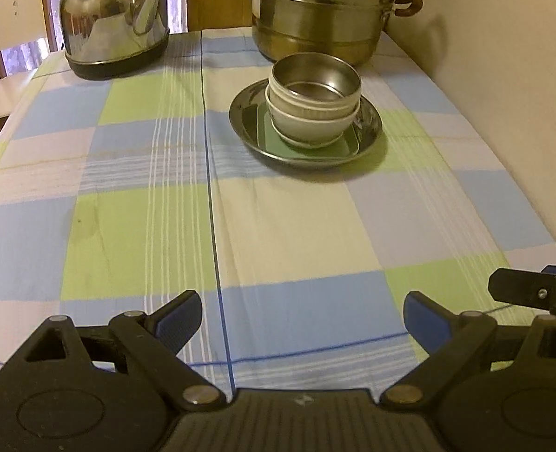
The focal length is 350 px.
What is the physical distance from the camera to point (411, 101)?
56.4cm

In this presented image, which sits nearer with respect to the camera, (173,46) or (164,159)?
(164,159)

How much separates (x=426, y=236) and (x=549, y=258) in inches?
7.83

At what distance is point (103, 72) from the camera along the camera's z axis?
1.778 feet

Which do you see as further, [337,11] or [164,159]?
[337,11]

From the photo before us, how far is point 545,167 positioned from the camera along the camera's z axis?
39.4cm

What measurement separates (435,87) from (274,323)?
0.564 meters

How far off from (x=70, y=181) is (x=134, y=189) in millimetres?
101

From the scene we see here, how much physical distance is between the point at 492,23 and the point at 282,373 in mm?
607

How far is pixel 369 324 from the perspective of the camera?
1.040 ft

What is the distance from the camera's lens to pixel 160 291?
0.328m

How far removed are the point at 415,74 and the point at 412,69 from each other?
0.021 metres

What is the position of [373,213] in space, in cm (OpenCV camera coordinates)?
(11.4, -1.5, 40.2)

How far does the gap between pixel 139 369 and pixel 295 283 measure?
0.902 ft

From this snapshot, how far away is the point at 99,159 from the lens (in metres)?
0.431

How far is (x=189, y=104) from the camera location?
518 mm

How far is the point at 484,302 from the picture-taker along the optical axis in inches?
13.05

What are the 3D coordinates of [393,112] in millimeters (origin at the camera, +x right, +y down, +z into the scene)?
(192, -188, 534)

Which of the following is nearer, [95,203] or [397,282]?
[397,282]

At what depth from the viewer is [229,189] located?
410 mm

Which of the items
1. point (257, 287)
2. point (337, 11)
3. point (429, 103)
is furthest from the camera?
point (429, 103)

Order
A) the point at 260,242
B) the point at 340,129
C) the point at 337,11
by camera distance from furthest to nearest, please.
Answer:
1. the point at 337,11
2. the point at 340,129
3. the point at 260,242

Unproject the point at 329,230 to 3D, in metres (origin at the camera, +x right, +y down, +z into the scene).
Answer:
(0.057, 0.005, 0.383)
